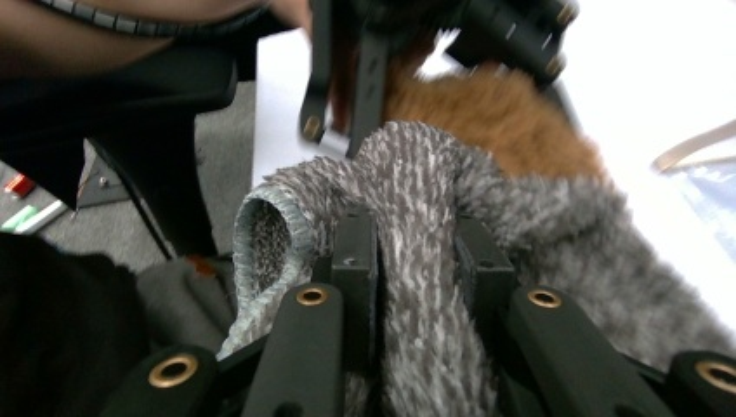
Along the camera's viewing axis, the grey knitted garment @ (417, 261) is 8.2 cm out.
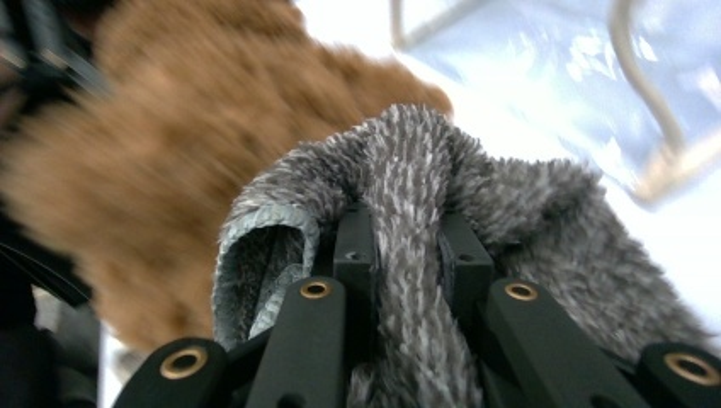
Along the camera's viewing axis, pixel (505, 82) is 25.6 cm out.
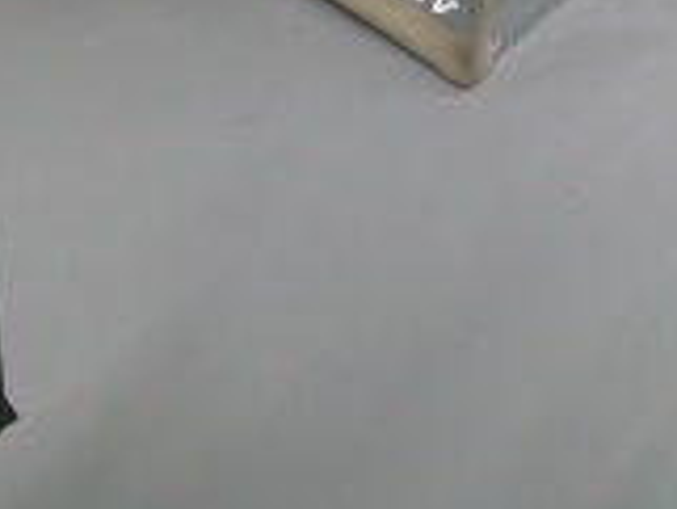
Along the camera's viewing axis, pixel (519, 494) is 17.9 cm out.
